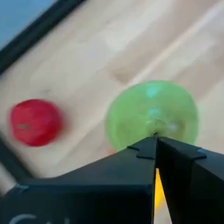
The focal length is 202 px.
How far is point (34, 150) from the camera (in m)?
0.30
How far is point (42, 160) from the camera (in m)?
0.30
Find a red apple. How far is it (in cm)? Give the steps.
Pixel: (35, 122)
Edges: (35, 99), (35, 146)
Size in the image = 146 − 99 = 47 px
Actual size ≈ 6.1 cm
Depth = focal length × actual size ÷ size in the image = 202 × 6.1 ÷ 47 = 26.2 cm
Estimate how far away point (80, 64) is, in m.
0.31
